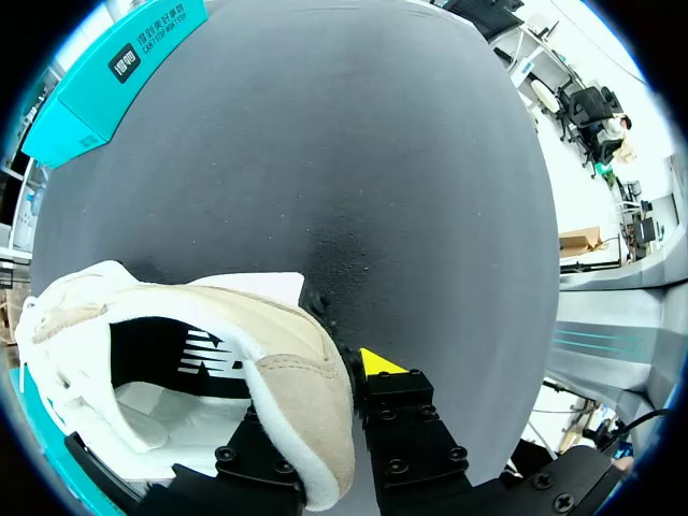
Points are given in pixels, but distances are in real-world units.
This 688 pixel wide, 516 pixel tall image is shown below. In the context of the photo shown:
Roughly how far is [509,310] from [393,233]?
0.159m

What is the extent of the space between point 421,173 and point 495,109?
21.7 centimetres

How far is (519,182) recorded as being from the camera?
8.42 inches

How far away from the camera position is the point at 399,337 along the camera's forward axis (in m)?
0.178

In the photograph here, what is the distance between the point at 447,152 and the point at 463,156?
0.072 ft

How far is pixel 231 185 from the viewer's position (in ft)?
0.557

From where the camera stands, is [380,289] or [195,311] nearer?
[195,311]

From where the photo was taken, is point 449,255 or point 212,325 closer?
point 212,325

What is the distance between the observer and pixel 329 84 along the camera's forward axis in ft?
0.625

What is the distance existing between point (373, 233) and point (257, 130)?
0.478ft

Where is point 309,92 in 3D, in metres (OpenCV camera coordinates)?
(-0.035, -0.178, 0.187)

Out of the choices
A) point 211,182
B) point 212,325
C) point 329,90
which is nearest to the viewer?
point 212,325

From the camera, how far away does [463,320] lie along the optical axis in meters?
0.188

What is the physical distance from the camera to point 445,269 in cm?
18.8

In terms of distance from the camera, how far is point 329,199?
0.180m

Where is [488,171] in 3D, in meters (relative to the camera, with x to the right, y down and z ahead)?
(0.168, -0.106, 0.206)

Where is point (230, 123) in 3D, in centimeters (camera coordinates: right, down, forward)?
(-11.1, -13.9, 17.4)

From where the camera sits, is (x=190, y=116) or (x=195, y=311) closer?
(x=195, y=311)

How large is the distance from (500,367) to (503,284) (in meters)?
0.095

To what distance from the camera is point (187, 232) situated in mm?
162

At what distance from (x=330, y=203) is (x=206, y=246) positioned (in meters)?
0.109

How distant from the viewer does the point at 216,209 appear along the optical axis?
16.7 cm

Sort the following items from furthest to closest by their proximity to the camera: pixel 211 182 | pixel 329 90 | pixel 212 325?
1. pixel 329 90
2. pixel 211 182
3. pixel 212 325
